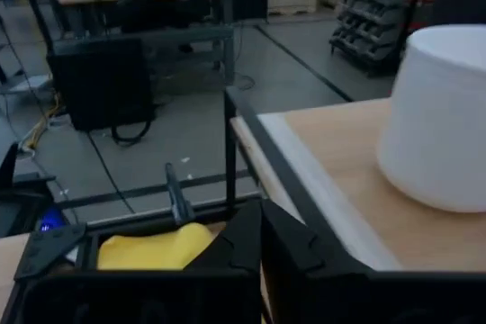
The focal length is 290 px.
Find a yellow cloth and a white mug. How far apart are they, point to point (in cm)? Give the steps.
Yellow cloth: pixel (166, 251), depth: about 31.5 cm
White mug: pixel (450, 148), depth: about 17.2 cm
Offset across the image: about 22.8 cm
Depth offset = 31.5 - 17.2 = 14.3 cm
Distance = sqrt(offset across the image^2 + depth offset^2) = sqrt(22.8^2 + 14.3^2) = 26.9 cm
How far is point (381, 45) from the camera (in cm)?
279.5
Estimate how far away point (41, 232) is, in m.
0.339
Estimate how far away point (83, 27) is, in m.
2.546
